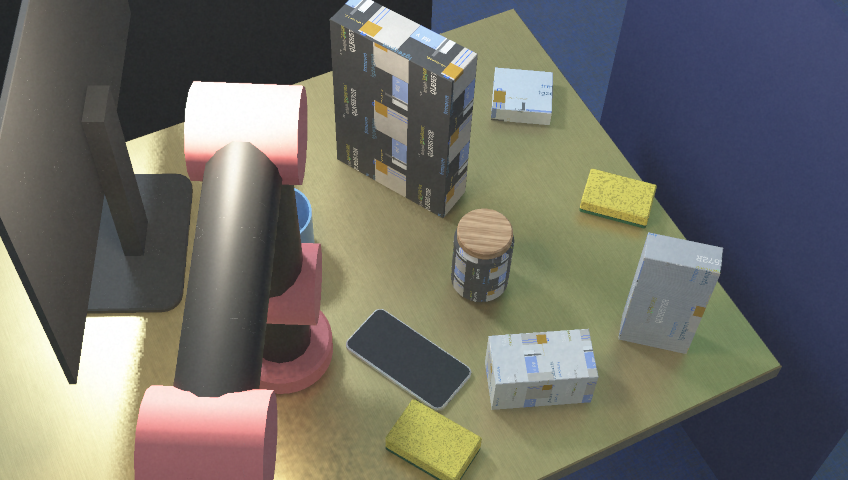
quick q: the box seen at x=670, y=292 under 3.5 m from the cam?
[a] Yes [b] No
[a] Yes
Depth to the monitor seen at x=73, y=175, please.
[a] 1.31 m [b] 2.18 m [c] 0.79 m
[a] 1.31 m
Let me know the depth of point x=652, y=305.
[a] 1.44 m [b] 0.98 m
[a] 1.44 m
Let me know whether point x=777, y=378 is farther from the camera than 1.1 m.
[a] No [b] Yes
[b] Yes
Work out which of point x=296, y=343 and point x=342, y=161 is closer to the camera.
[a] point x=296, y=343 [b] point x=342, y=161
[a] point x=296, y=343
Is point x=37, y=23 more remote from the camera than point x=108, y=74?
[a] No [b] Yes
[a] No
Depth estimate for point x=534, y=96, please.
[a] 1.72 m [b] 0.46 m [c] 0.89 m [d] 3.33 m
[a] 1.72 m
